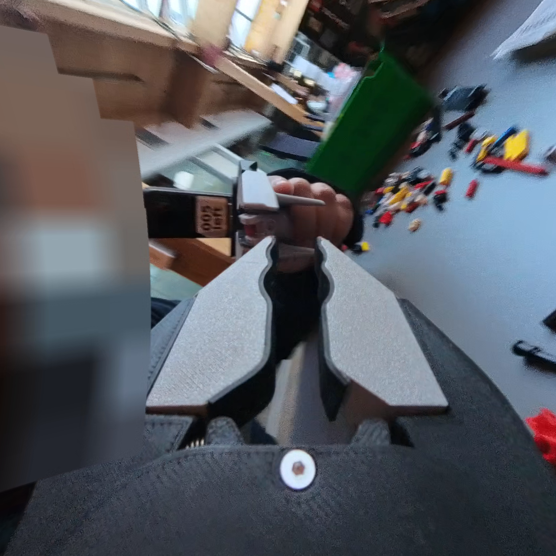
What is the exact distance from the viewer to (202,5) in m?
4.401

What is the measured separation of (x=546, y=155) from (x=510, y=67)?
0.174 metres

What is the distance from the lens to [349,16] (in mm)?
530

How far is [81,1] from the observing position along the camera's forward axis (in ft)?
9.339

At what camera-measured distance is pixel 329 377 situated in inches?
2.84

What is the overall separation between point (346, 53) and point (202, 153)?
495.4cm

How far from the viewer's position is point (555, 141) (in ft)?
0.529

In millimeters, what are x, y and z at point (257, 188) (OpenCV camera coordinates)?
(-12, -55, 178)

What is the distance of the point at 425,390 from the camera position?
0.217 ft

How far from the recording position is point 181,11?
15.406 ft

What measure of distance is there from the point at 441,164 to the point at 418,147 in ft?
0.267

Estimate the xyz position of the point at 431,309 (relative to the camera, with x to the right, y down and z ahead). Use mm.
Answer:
(104, 20, 193)

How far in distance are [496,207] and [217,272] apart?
0.969 metres

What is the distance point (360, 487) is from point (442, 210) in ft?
0.817

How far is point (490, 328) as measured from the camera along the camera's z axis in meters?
0.144

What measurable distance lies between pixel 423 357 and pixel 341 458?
0.036 meters

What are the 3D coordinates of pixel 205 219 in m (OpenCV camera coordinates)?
(-0.070, -0.059, 0.287)

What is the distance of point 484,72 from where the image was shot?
11.71 inches
